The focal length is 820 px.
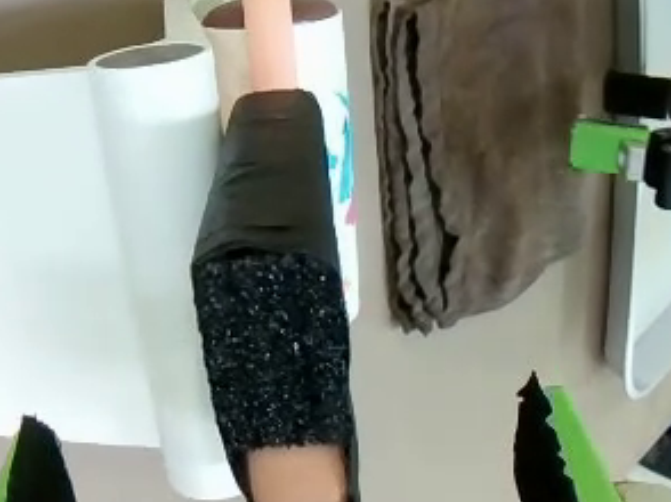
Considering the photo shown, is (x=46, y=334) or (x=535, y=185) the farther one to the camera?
(x=535, y=185)

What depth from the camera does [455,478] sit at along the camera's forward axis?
18.39 inches

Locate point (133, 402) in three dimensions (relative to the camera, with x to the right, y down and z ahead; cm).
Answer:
(-5.1, 3.9, 20.3)

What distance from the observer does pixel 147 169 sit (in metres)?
0.160

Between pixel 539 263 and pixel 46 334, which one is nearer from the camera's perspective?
pixel 46 334

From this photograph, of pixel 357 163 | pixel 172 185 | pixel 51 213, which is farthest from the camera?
pixel 357 163

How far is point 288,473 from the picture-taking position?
0.121 meters

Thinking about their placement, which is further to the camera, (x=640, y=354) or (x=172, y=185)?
(x=640, y=354)

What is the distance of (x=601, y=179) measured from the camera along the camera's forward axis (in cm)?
51.5

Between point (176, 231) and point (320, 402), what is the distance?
0.064 metres

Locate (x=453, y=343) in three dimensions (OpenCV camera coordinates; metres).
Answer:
(0.062, 0.048, 0.426)

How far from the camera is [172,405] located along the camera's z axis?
18.4 centimetres

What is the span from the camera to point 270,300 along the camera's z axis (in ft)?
0.354

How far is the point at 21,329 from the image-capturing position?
200 mm

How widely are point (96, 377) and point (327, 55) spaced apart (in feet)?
0.330

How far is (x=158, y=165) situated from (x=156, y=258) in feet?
0.068

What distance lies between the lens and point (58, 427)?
0.211 meters

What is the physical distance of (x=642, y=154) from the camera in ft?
1.124

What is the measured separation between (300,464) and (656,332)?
58.3 centimetres

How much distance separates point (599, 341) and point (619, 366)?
0.077 ft

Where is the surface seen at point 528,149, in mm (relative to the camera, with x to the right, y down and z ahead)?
(99, -51, 412)

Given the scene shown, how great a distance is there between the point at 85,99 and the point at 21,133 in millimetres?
19

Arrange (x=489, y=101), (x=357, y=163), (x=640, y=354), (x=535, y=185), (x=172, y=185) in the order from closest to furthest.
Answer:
1. (x=172, y=185)
2. (x=357, y=163)
3. (x=489, y=101)
4. (x=535, y=185)
5. (x=640, y=354)
